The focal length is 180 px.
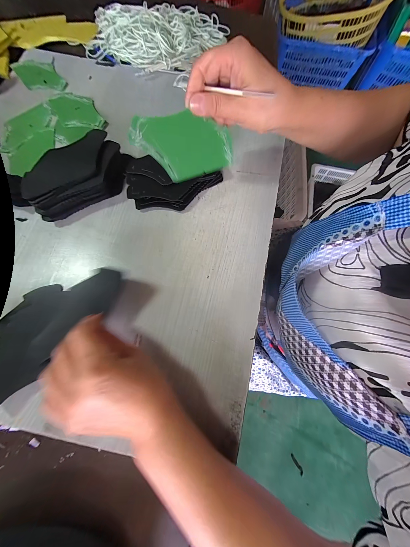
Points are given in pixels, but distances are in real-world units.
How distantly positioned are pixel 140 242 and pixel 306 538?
0.36 m

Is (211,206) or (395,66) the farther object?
(395,66)

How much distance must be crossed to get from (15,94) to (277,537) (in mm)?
737

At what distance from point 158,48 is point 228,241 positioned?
42.8 centimetres

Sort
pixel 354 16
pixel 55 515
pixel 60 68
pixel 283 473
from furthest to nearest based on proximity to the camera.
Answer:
pixel 354 16, pixel 283 473, pixel 60 68, pixel 55 515

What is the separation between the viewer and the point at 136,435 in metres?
0.16

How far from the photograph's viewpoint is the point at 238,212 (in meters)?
0.29

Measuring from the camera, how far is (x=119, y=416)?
0.517 feet

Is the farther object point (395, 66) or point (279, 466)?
point (395, 66)

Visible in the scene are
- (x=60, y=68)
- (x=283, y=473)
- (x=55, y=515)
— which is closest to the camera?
(x=55, y=515)

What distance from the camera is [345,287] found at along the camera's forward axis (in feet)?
0.61

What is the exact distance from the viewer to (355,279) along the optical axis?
0.17 meters

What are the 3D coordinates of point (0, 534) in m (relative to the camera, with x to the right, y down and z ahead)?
(-0.210, 0.267, 0.183)

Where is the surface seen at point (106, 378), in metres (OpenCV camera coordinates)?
(-0.082, 0.088, 0.150)

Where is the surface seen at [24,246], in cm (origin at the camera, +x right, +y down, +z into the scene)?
(-27.3, -4.1, 27.0)

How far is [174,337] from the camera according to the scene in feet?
0.77

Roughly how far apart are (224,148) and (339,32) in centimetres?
165.2

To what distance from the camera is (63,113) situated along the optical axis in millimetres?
332

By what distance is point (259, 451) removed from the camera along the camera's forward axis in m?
0.81

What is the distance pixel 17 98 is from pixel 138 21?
10.88 inches

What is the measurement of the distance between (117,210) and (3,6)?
2.188 ft

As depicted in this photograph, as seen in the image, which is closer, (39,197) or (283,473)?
(39,197)

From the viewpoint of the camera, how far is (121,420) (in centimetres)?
15.9
